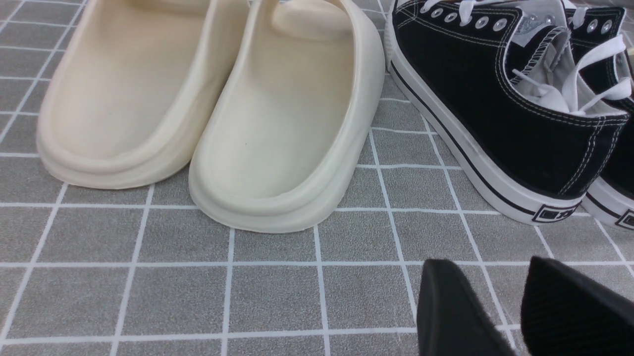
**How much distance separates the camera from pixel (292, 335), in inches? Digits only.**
8.2

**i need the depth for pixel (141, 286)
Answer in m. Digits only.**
0.215

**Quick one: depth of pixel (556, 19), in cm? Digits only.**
29.5

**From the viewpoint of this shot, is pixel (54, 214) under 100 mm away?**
no

